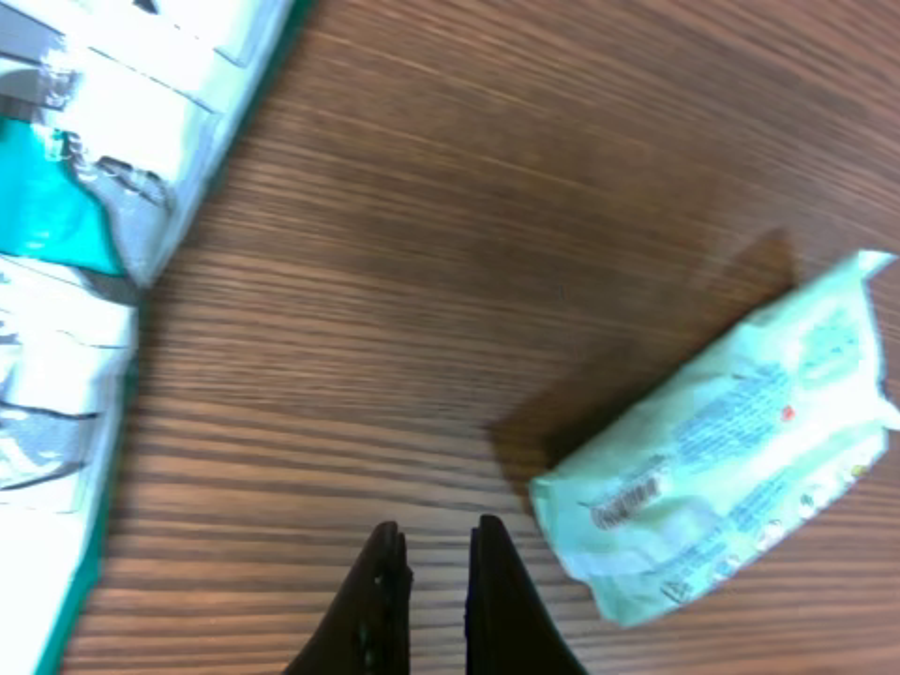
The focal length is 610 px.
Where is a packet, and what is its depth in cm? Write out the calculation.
Pixel: (741, 449)
Edges: (572, 576), (879, 341)
Span in pixels = √((879 − 572)² + (576 − 341)²) = 387 px
Actual span ≈ 12.1 cm
Depth = focal length × actual span / span in pixels = 610 × 12.1 / 387 = 19.1 cm
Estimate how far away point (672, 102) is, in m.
0.161
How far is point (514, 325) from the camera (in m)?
0.168
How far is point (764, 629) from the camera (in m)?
0.271
